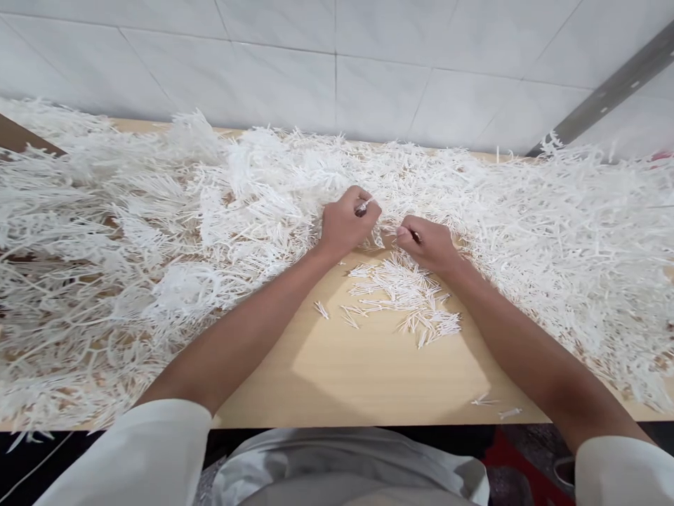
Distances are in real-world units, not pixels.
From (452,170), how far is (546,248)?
23.6 cm

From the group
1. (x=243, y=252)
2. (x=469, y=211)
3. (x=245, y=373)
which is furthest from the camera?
(x=469, y=211)

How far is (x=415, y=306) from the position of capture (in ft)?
0.98

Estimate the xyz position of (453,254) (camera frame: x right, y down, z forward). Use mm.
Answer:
(150, 3, 269)

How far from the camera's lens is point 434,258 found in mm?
276

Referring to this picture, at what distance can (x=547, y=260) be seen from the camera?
29.7 centimetres

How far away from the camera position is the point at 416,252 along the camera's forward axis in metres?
0.28

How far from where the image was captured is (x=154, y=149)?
306 millimetres

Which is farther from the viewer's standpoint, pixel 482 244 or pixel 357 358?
pixel 482 244

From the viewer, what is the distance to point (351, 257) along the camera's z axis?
1.105 ft

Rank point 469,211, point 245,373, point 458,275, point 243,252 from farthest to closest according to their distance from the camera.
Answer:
point 469,211 > point 243,252 > point 458,275 > point 245,373

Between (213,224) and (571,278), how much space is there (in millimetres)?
502

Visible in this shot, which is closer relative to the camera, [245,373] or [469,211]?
[245,373]

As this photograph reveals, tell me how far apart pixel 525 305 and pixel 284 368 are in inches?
13.86

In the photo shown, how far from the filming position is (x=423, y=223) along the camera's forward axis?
264 mm

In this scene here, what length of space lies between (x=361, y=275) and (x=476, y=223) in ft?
0.72

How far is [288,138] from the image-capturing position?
1.350 feet

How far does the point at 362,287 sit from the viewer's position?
12.42 inches

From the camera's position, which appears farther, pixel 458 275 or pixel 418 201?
pixel 418 201

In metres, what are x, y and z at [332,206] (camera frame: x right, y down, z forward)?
(-0.004, -0.078, 0.287)

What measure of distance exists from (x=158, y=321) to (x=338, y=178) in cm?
32.9

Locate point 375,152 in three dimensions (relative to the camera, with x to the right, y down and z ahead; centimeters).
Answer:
(7.9, -26.5, 43.7)

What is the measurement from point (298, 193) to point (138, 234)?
0.20 meters
